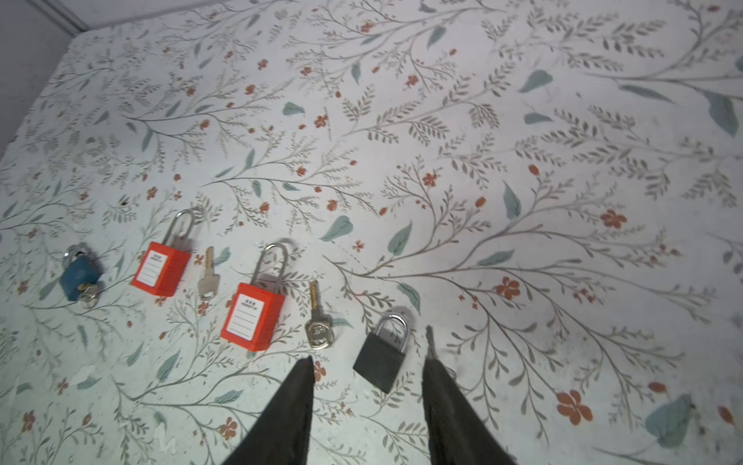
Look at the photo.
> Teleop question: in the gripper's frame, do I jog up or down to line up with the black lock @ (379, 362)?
down
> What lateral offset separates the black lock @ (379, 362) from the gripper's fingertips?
1.0 cm to the right
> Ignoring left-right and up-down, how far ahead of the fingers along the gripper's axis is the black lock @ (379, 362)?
approx. 6.8 cm
